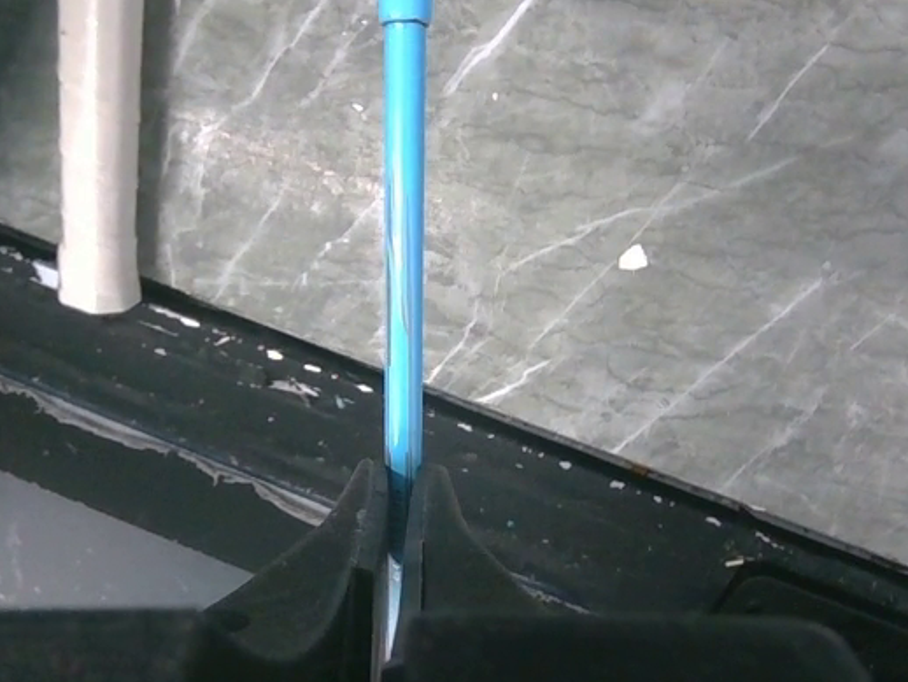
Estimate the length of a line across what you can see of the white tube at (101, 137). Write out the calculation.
True span ≈ 2.5 cm
Endpoints: (60, 137), (137, 137)
Apparent span = 137 − 60 = 77 px
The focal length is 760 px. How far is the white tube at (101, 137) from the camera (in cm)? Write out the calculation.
Depth = focal length × true span / apparent span = 760 × 2.5 / 77 = 24.7 cm
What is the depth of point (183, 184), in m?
0.28
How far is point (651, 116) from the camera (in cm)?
23.1
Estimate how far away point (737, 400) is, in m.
0.26
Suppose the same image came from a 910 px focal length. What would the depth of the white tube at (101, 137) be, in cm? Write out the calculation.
Depth = focal length × true span / apparent span = 910 × 2.5 / 77 = 29.5 cm
